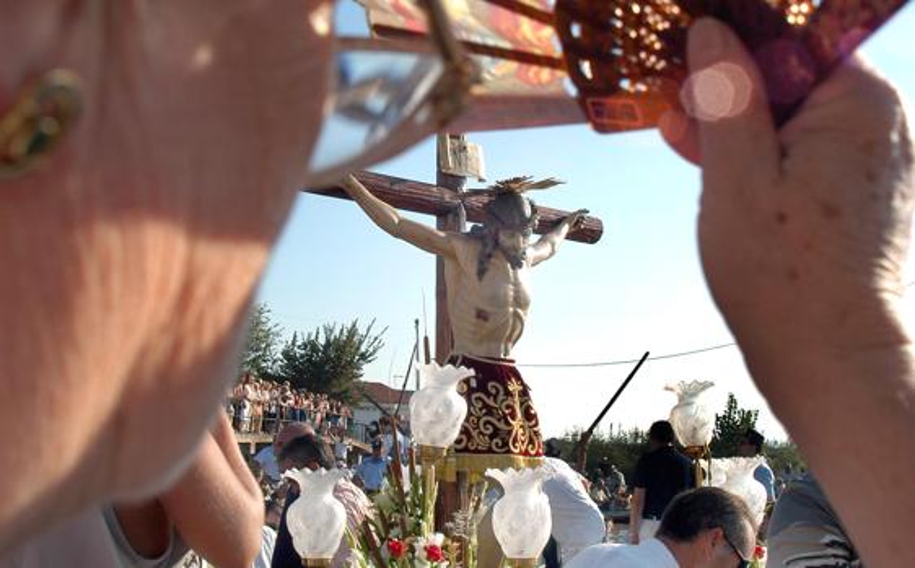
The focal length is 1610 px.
Prompt: please estimate depth for the white lantern at (316, 516)
(1) 18.27 metres
(2) 4.24 metres
(3) 8.80 metres
(4) 37.92 metres
Response: (2) 4.24 metres

Prompt: Any idea how wide the white lantern at (316, 516) is?
(1) 0.15 metres
(2) 0.09 metres
(3) 0.27 metres
(4) 0.05 metres
Response: (1) 0.15 metres

Prompt: Guess the length of the white lantern at (316, 516).
(1) 0.13 metres
(2) 0.94 metres
(3) 0.48 metres
(4) 0.25 metres
Response: (4) 0.25 metres

